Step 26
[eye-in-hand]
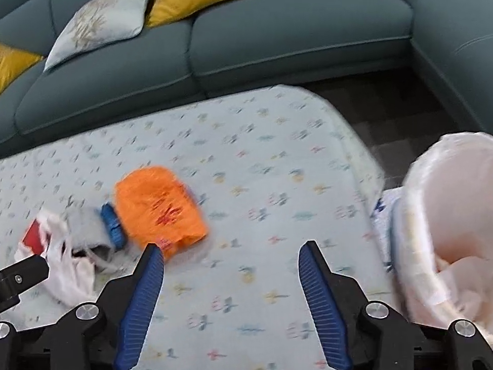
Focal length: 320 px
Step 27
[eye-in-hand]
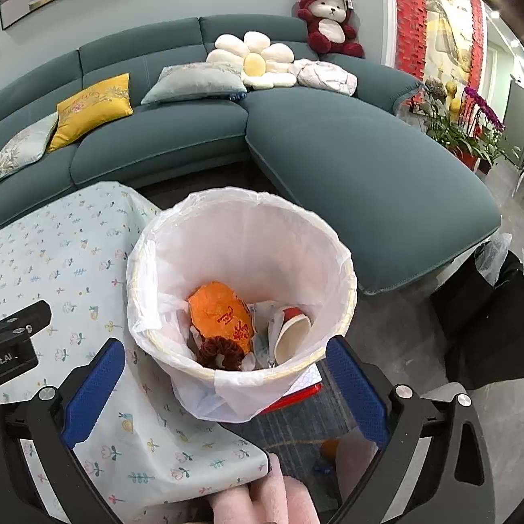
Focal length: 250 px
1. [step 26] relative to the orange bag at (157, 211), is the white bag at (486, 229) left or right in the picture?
right
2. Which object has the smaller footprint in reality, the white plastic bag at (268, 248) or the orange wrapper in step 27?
the orange wrapper
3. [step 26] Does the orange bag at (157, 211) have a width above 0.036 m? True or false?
true
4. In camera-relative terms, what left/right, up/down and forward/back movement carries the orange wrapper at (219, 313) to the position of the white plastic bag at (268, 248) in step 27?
right: 0.076 m, up: 0.103 m, back: 0.016 m
